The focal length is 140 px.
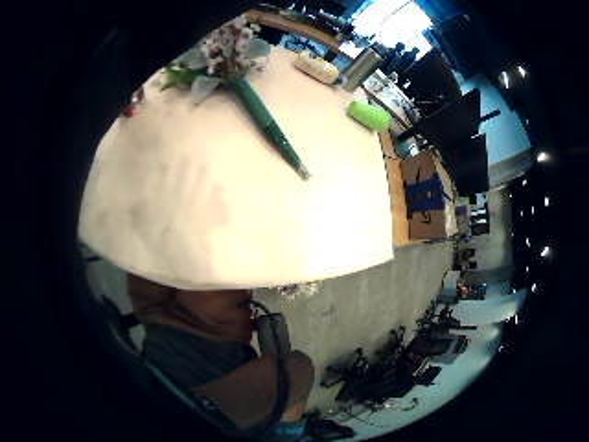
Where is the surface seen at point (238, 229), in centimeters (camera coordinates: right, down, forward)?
(-7.3, 3.4, 16.5)

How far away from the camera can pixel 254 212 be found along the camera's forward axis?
177mm

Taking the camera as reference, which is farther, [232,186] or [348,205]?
[348,205]

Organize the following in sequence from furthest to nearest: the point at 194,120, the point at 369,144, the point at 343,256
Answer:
1. the point at 369,144
2. the point at 343,256
3. the point at 194,120

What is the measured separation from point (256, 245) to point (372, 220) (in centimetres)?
23.3

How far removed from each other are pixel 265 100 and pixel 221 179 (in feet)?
0.534

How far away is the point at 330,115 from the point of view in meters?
0.272

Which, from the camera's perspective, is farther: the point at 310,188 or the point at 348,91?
the point at 348,91

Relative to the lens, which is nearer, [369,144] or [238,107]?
[238,107]

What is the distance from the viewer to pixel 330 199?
0.232m

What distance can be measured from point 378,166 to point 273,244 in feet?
0.988

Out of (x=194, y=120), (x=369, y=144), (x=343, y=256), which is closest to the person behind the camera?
(x=194, y=120)

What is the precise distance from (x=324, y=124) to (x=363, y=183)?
0.143m

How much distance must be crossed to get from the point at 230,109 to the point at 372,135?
1.117ft

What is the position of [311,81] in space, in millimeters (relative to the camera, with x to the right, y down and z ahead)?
(35, -288, 276)

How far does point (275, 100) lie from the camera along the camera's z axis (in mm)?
220

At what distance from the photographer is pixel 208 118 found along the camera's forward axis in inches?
6.53

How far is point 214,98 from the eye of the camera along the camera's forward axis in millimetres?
172

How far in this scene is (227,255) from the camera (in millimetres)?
155

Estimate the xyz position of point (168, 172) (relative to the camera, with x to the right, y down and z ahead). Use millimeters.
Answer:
(-159, -36, 134)

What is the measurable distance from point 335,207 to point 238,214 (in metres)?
0.153

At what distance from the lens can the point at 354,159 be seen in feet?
0.907

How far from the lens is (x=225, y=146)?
172 mm
